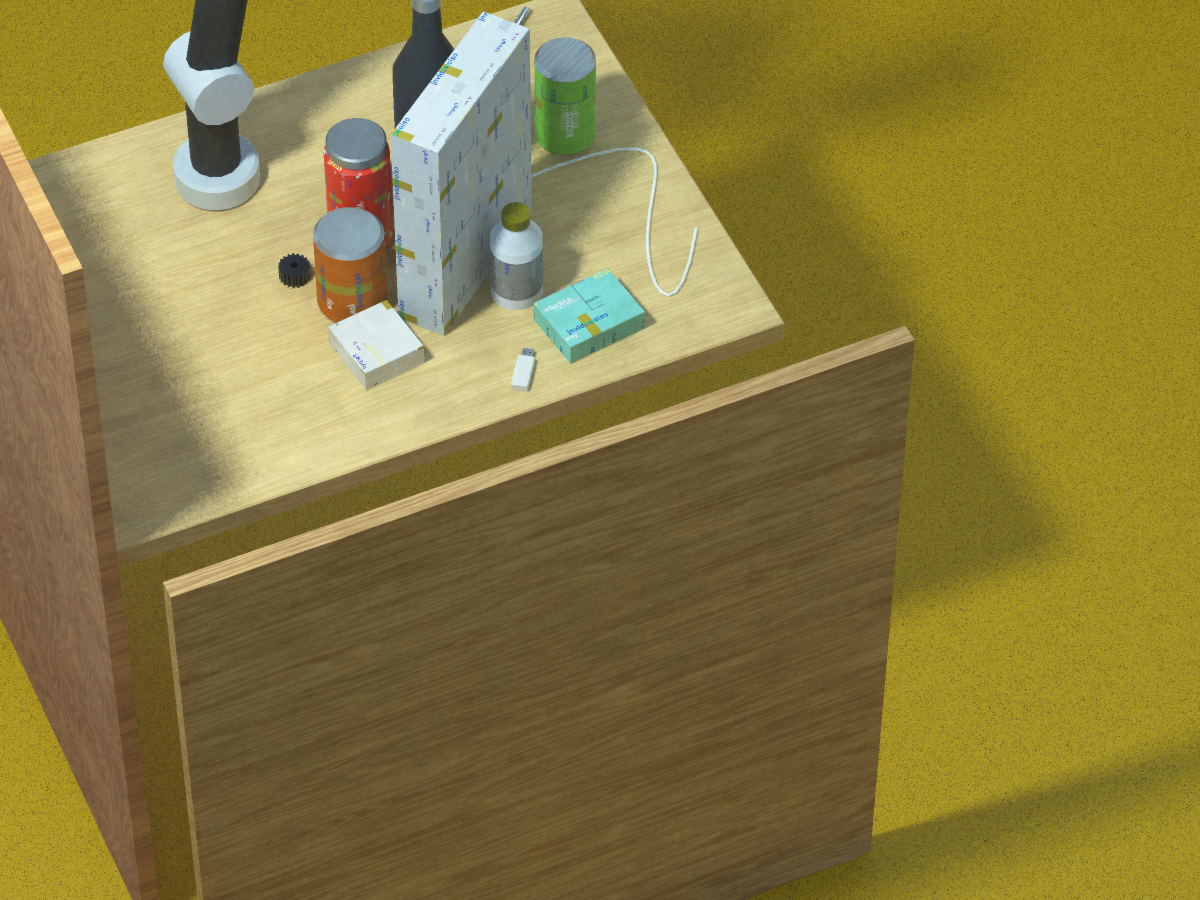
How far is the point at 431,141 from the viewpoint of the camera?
4.708 meters

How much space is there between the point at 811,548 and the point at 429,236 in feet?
1.656

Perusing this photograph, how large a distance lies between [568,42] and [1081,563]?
3.236 feet

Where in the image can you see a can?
(565, 96)

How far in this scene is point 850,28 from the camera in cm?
611.5

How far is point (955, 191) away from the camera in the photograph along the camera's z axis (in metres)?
5.932

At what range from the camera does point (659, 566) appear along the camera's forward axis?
15.428 ft

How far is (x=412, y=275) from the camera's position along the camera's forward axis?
15.962ft

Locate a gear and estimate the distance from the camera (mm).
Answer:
[294, 270], 4949 mm

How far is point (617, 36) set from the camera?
20.025ft

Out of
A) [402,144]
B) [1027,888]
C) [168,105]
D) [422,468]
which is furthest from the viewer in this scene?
[168,105]

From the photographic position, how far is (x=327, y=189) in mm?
4926

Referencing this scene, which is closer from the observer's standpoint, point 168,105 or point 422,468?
point 422,468

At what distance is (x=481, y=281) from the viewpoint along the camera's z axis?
4.959 m

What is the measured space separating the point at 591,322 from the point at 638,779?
1.612 feet

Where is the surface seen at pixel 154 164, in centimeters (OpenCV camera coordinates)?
(-48.1, -30.9, 507.0)

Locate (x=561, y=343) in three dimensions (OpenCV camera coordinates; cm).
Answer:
(-4.0, -11.1, 488.8)

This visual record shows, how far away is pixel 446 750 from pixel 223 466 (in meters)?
0.370

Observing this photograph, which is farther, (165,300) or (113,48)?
(113,48)
